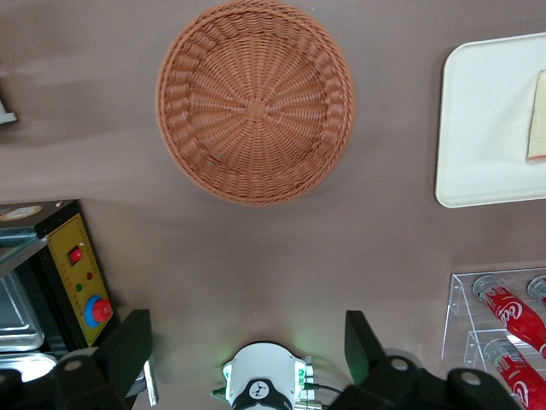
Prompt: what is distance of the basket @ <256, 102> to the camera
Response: Around 51.8 cm

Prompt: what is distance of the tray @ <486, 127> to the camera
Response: Around 53.8 cm

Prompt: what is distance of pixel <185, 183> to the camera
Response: Around 59.0 cm

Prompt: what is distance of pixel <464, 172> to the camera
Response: Around 56.9 cm

